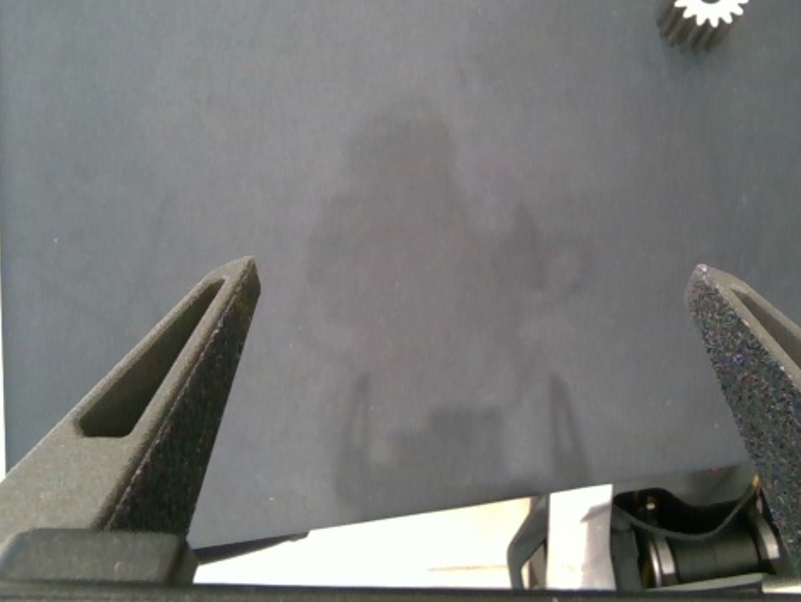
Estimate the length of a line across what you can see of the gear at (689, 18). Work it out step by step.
True size ~ 4.2 cm
Edge pixels: (656, 18), (733, 18)
Size in the image = 733 - 656 = 77 px
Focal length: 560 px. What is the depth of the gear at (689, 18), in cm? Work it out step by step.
Depth = focal length * true size / size in the image = 560 * 4.2 / 77 = 30.5 cm
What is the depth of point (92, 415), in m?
0.080
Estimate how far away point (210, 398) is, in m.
0.098
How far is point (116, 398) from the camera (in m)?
0.084
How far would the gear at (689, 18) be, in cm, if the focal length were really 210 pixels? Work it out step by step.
Depth = focal length * true size / size in the image = 210 * 4.2 / 77 = 11.5 cm
